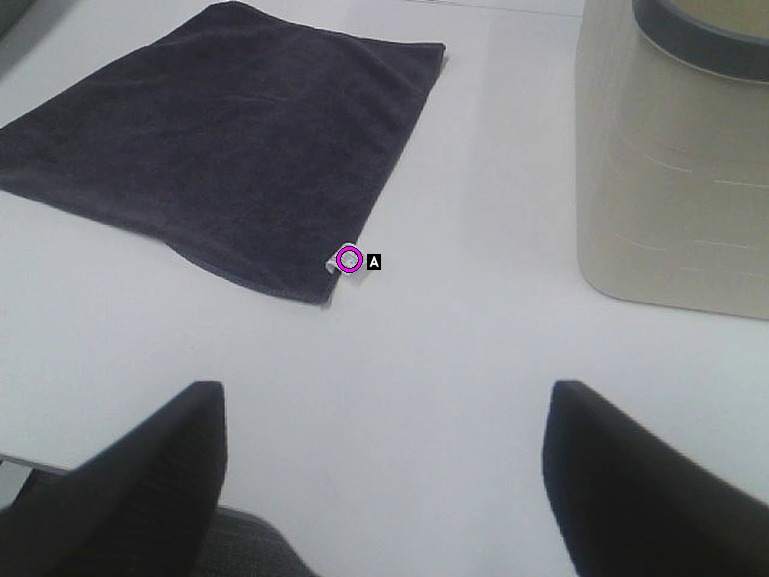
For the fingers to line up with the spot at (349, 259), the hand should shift 19 millimetres left.
